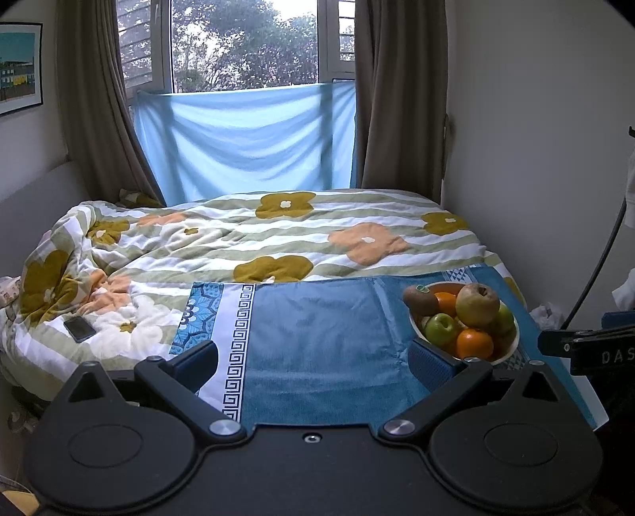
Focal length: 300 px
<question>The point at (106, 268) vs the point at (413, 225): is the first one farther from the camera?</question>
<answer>Nope.</answer>
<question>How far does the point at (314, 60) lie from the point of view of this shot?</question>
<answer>134.7 cm.</answer>
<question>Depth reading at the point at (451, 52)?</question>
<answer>112.3 cm.</answer>
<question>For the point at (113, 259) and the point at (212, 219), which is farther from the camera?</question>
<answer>The point at (212, 219).</answer>
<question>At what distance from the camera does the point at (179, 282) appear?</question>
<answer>92.1 cm.</answer>
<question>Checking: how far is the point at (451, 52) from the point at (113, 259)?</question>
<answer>190.6 cm.</answer>
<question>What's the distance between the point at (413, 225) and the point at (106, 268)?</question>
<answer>125.3 cm.</answer>
